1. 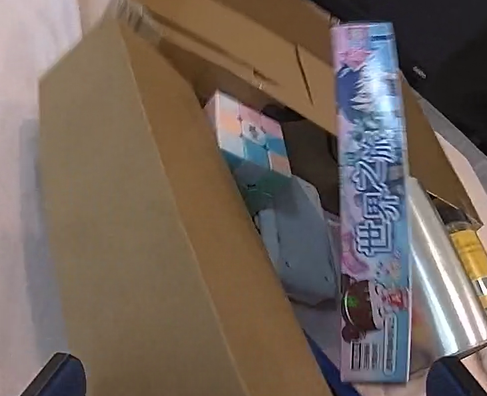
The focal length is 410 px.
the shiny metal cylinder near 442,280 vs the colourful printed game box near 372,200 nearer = colourful printed game box
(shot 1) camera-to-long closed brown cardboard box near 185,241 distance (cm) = 12.6
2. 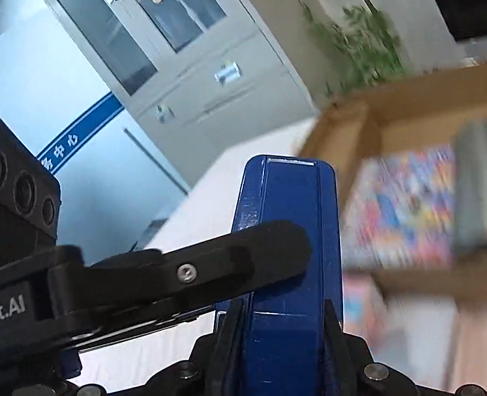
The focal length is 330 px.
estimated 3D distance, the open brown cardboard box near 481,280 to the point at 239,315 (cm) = 19.7
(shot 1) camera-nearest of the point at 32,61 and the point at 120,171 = point at 120,171
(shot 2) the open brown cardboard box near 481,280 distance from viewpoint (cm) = 18.8
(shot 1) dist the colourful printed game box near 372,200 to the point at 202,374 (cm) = 11.6
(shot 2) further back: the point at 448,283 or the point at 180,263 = point at 448,283
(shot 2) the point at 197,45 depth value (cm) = 98.8
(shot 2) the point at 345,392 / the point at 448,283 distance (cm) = 20.0
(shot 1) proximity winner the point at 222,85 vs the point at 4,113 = point at 4,113
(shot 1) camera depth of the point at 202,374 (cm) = 10.9
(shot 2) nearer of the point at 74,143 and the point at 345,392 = point at 345,392
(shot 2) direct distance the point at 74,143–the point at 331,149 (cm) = 129.3
